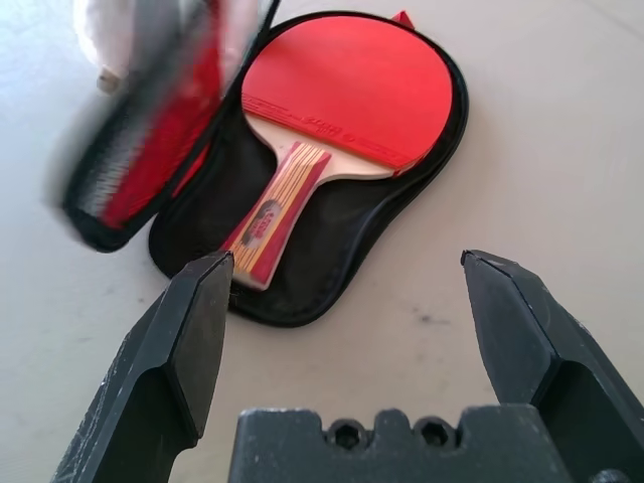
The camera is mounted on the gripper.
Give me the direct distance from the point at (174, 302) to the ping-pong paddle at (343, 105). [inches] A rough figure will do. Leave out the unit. 9
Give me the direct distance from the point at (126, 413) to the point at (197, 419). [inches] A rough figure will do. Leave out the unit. 1
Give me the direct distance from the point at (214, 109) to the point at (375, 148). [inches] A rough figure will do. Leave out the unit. 4
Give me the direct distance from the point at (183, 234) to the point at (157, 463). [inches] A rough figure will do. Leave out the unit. 6
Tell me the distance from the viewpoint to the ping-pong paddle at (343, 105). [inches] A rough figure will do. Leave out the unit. 11
